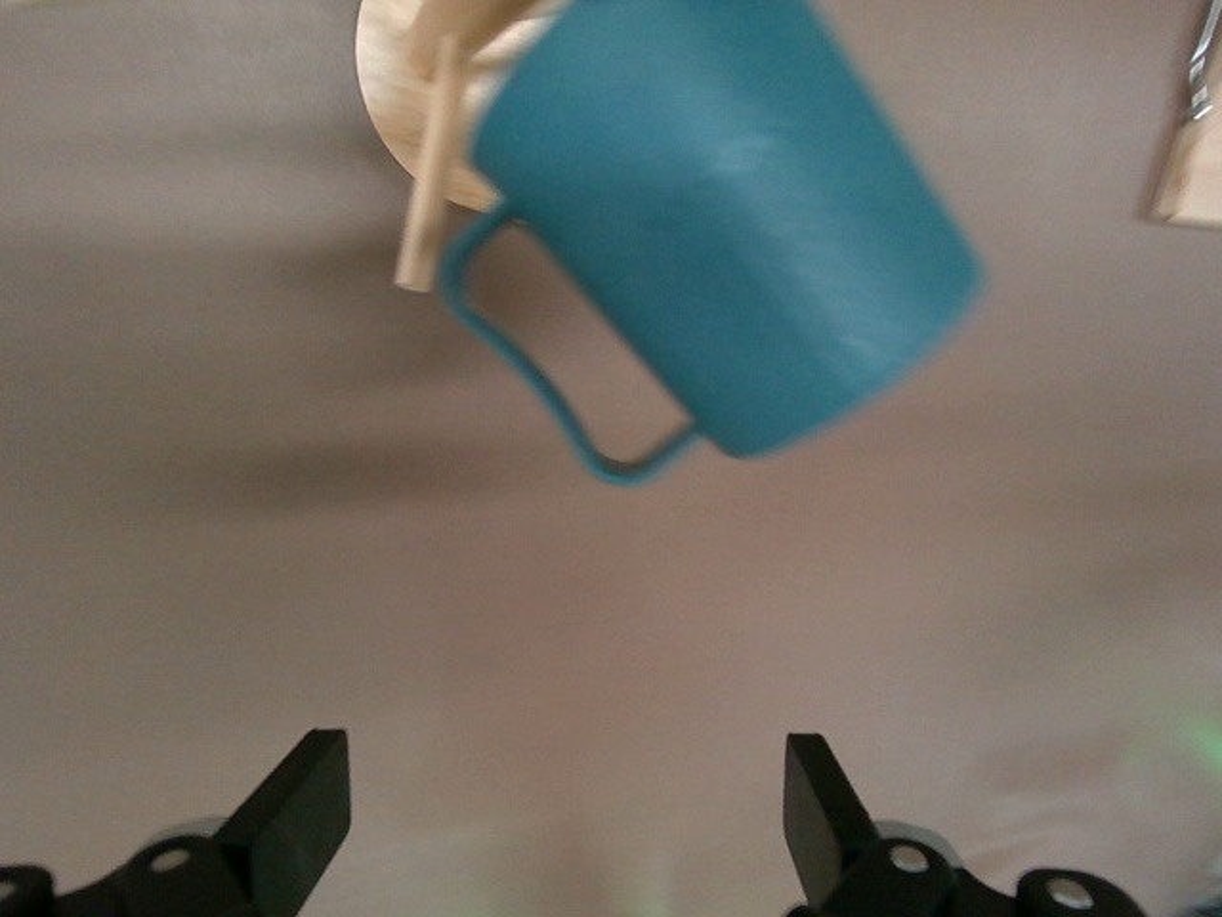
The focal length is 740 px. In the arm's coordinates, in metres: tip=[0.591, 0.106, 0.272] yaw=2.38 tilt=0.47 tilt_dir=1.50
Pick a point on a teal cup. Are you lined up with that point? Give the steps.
Teal cup: at (694, 151)
Spot straight below the gripper: (438, 372)
Offset right in the image ≈ 0.035 m
Offset up in the image ≈ 0.120 m
Image right, in the arm's axes = (cos(yaw), sin(yaw)) = (cos(2.38), sin(2.38)) = (-0.724, 0.690)
Image up, in the arm's axes = (-sin(yaw), cos(yaw)) = (-0.690, -0.724)
Move = offset right × image right + offset up × image up = 0.035 × (-0.724, 0.690) + 0.120 × (-0.690, -0.724) = (-0.108, -0.063) m
Goal = tip + move = (0.591, 0.106) + (-0.108, -0.063) = (0.483, 0.043) m
Length of the move = √((-0.108)² + (-0.063)²) = 0.125 m
Lined up (within 0.02 m)? 0.125 ≥ 0.02, so no
